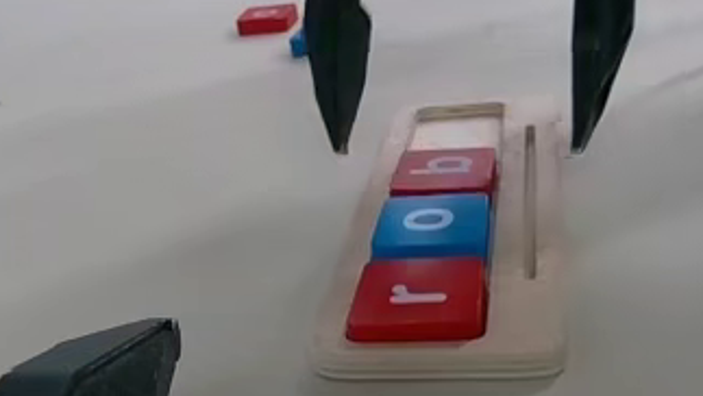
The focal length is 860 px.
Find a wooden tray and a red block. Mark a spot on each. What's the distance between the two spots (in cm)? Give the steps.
Wooden tray: pixel (521, 344), depth: about 19.1 cm
Red block: pixel (410, 301), depth: about 20.3 cm
Gap in the image plane: about 2.7 cm
Depth gap = 20.3 - 19.1 = 1.2 cm
Total distance = sqrt(gap in the image plane^2 + depth gap^2) = sqrt(2.7^2 + 1.2^2) = 3.0 cm
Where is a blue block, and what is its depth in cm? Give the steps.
Pixel: (442, 225)
Opposite edges: (377, 228), (487, 225)
Size in the image = sqrt((487 - 377)^2 + (228 - 225)^2) = 110 px
True size: about 3.0 cm
Depth = focal length * true size / size in the image = 860 * 3.0 / 110 = 23.5 cm
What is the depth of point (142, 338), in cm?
9.1
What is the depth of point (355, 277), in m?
0.224
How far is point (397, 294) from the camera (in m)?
0.206
